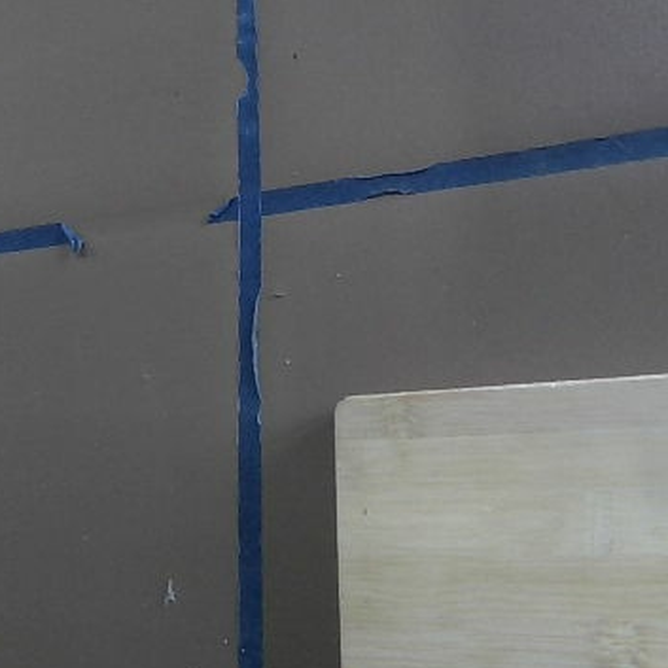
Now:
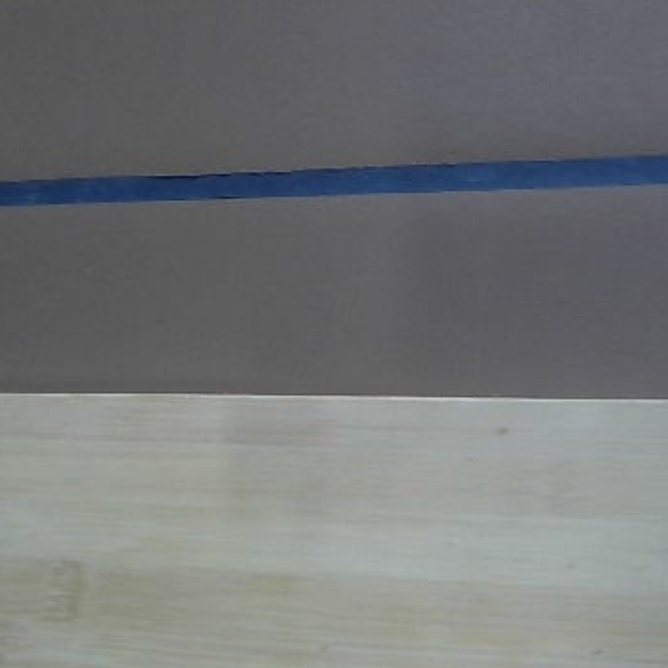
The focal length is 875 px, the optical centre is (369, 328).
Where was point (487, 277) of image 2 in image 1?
out of view
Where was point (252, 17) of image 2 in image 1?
out of view
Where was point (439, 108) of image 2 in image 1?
out of view
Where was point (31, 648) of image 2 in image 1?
out of view
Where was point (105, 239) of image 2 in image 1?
[644, 200]
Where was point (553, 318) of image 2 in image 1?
out of view
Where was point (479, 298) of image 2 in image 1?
out of view
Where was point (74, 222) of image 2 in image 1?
[602, 185]
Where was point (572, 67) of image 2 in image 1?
out of view
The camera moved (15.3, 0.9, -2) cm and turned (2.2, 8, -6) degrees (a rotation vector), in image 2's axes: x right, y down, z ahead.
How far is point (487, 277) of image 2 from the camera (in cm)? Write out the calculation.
In image 1: out of view, so can't triangulate
Depth by eye: about 29.6 cm
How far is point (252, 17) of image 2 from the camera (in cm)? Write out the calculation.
In image 1: out of view, so can't triangulate
Depth by eye: about 33.7 cm
